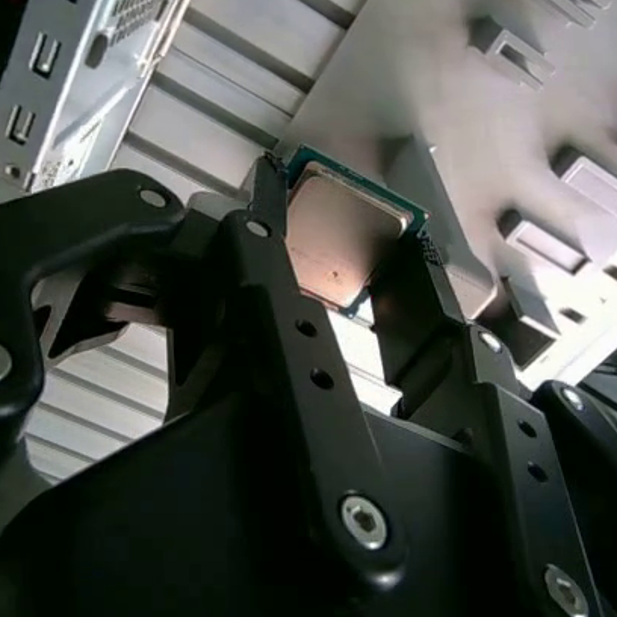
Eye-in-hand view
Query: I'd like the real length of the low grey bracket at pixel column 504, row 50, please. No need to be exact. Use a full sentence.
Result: Measured end to end, the low grey bracket at pixel column 504, row 50 is approximately 5cm.
